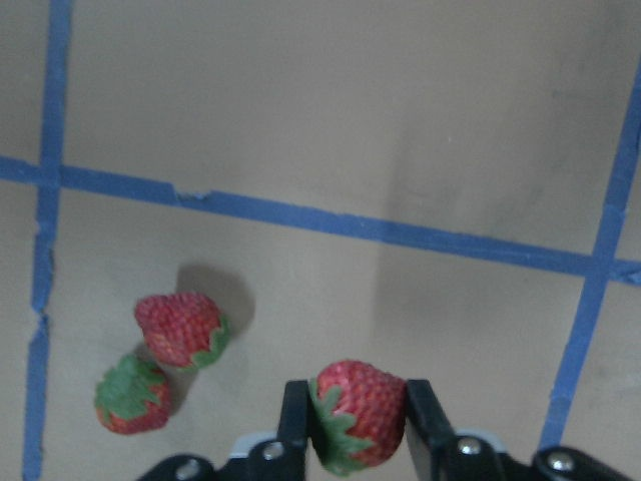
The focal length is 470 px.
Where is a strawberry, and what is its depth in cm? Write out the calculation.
Position in the image: (357, 398)
Edges: (317, 417), (404, 417)
Apparent size = 404 - 317 = 87 px
Real size ~ 2.7 cm
Depth = focal length * real size / apparent size = 470 * 2.7 / 87 = 14.6 cm
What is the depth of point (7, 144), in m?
0.199
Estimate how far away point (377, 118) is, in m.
0.194
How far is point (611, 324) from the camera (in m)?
0.207
